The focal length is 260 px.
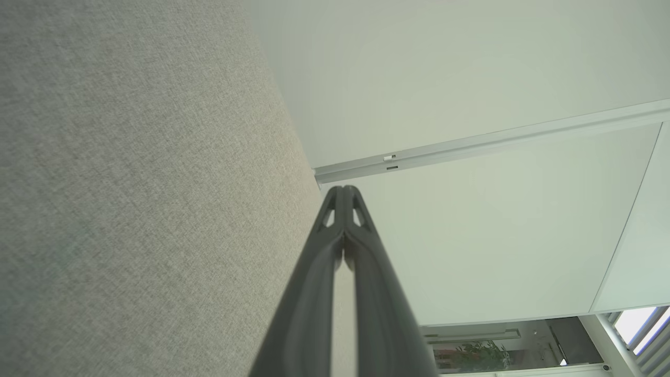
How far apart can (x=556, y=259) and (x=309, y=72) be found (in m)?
0.982

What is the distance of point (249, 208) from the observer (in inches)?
9.17

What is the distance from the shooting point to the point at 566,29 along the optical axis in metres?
0.470

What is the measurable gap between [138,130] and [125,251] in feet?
0.225

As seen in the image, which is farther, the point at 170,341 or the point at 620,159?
the point at 620,159

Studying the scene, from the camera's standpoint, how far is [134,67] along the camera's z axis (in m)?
0.149

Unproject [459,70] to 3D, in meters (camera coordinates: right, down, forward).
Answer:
(0.265, -0.239, 0.546)

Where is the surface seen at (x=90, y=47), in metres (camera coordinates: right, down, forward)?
(-0.129, -0.070, 0.126)

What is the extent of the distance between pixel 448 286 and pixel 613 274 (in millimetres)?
554

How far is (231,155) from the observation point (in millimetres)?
221

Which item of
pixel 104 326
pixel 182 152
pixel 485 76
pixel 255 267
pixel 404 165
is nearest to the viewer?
pixel 104 326

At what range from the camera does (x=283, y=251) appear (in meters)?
0.276

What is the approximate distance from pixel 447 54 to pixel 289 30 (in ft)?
1.133

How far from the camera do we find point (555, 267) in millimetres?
852

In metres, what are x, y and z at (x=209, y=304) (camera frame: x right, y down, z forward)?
(-0.086, 0.084, 0.170)

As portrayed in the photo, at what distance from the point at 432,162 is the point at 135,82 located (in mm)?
664

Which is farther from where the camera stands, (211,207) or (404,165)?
(404,165)

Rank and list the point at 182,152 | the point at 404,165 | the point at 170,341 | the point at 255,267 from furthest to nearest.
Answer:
the point at 404,165
the point at 255,267
the point at 182,152
the point at 170,341

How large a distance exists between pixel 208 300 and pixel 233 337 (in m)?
0.039

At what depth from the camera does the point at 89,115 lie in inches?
4.77

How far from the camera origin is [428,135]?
64.8 cm

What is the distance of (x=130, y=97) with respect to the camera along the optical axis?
0.144 meters
